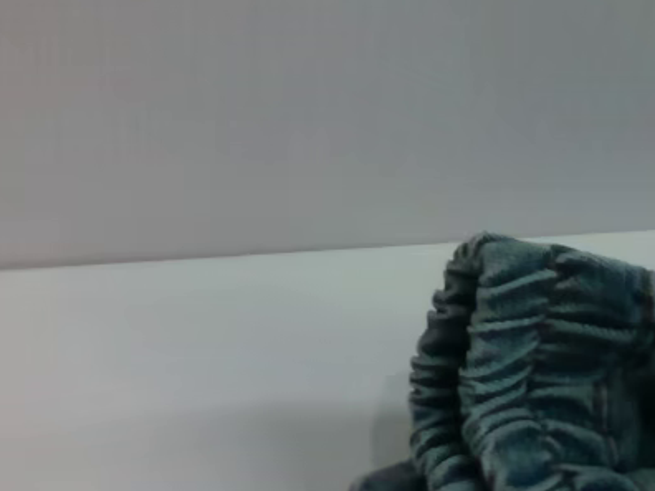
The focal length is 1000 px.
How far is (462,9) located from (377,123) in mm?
50

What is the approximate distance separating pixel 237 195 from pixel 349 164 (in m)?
0.04

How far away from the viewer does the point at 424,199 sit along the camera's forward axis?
1.273ft

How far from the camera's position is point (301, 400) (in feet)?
1.03

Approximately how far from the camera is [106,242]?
367mm

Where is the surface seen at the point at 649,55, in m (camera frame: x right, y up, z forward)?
(0.117, 0.069, 0.369)

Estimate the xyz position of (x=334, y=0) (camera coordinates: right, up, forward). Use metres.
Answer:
(0.002, 0.079, 0.327)

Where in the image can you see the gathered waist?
(541, 460)

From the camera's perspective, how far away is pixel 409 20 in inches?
13.32

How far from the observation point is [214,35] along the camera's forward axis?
326 mm

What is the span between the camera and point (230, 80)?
0.34 meters

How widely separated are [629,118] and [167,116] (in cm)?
17.5

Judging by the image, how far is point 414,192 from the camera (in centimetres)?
38.5

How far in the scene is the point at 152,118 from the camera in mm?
341
